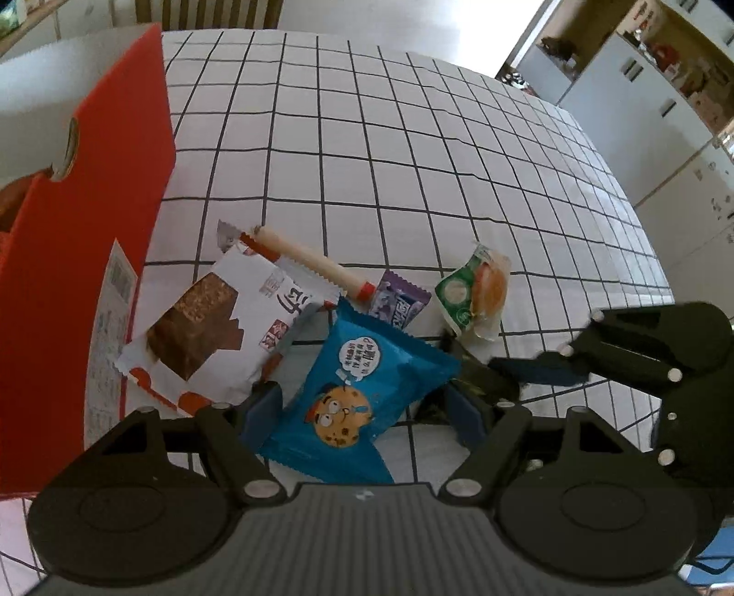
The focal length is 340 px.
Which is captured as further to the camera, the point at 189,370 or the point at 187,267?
the point at 187,267

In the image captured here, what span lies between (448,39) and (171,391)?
1.182 metres

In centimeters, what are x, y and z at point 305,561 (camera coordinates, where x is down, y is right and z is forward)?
(4.0, -0.9, 4.2)

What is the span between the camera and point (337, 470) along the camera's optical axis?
4.80 inches

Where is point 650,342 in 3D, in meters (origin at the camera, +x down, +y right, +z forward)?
(0.017, 0.133, 0.117)

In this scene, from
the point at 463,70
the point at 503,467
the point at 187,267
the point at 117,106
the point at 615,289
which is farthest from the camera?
the point at 463,70

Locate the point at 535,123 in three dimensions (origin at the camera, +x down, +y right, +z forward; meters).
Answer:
(-0.241, 0.228, 0.366)

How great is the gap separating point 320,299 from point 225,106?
0.193 m

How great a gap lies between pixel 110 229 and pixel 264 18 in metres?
0.858

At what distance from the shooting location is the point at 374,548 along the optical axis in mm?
45

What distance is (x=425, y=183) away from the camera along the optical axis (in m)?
0.250

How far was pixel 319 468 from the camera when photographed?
122 mm

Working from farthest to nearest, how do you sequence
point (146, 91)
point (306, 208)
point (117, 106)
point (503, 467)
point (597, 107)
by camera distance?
point (597, 107) → point (306, 208) → point (146, 91) → point (117, 106) → point (503, 467)

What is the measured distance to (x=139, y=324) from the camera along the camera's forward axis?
15.4 centimetres

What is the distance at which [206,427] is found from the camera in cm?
7.9

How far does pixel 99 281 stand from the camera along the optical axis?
112 mm

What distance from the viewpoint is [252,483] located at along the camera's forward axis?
0.197ft

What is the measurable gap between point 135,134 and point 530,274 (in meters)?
0.273

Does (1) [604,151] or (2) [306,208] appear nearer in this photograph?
(2) [306,208]

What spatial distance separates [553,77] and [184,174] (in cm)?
273.3

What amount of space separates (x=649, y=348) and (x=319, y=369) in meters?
0.152

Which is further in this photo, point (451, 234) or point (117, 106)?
point (451, 234)

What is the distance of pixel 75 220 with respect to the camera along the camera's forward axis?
8.7 cm
